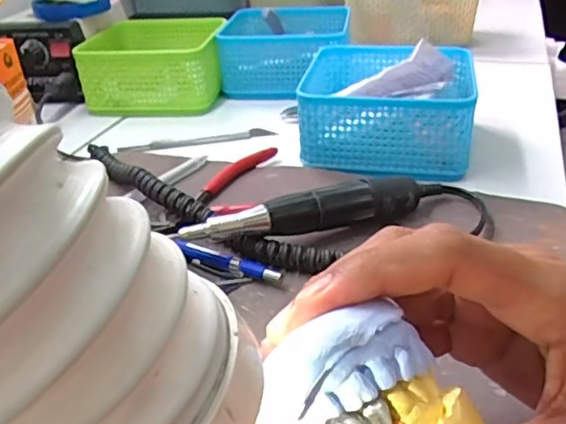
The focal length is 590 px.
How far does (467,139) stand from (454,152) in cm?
1.3

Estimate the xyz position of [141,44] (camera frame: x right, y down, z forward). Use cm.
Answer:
(-15.5, -18.3, 64.5)

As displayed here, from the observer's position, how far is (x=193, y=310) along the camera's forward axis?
0.120 m

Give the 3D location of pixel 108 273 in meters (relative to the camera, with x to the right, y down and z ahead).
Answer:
(-0.029, 0.010, 0.097)

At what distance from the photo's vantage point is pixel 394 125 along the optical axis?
0.421 m

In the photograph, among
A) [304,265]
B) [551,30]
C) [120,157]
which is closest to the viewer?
[304,265]

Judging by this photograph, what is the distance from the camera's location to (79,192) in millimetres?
100

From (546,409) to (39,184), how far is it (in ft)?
0.538

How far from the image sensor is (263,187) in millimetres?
445

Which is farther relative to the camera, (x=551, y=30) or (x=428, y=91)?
(x=551, y=30)

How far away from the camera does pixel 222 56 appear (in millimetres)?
582

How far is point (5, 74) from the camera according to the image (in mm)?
460

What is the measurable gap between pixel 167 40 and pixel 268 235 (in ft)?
1.227

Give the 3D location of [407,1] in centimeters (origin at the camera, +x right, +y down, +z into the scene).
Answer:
(14.6, -24.7, 69.2)

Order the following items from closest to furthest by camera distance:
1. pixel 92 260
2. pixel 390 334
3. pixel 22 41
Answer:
pixel 92 260 < pixel 390 334 < pixel 22 41

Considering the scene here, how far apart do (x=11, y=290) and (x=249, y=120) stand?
491 mm

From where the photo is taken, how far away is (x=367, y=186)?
0.372 meters

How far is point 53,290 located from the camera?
0.301 ft

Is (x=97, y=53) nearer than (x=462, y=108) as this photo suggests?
No

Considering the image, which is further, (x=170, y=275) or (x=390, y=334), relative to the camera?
(x=390, y=334)

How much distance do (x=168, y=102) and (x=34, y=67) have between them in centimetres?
14.6

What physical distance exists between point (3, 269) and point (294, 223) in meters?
0.274

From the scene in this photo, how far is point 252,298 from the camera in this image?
329mm
